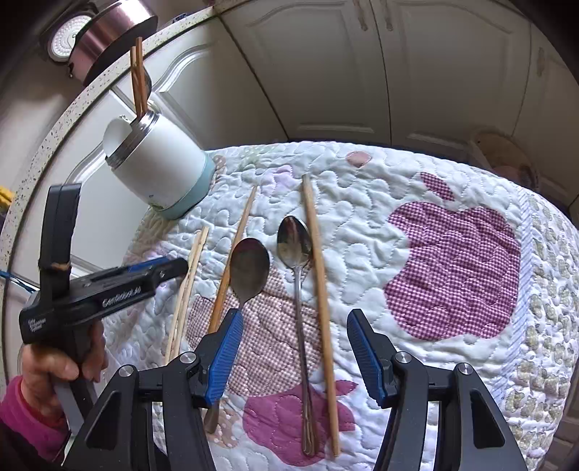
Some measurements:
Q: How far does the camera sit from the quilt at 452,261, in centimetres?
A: The quilt at 452,261 sits about 14 centimetres away.
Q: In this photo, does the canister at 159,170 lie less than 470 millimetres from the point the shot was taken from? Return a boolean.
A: True
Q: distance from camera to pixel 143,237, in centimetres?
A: Somewhere near 28 centimetres.
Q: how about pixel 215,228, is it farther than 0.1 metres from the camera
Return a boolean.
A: True
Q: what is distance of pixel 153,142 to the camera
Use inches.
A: About 7 inches from the camera.
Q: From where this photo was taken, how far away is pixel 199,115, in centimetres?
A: Roughly 50 centimetres from the viewpoint.
